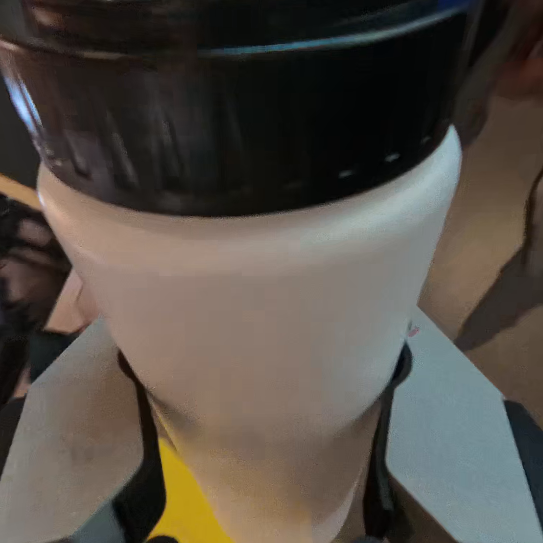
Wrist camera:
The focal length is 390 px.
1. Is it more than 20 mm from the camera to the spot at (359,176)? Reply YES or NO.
YES
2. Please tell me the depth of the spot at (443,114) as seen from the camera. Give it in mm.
57 mm
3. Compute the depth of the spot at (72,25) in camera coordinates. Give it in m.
0.044 m
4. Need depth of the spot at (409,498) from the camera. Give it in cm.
6.2 cm
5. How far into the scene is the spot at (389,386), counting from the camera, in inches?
3.7 in
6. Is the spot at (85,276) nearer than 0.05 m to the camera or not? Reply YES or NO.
NO
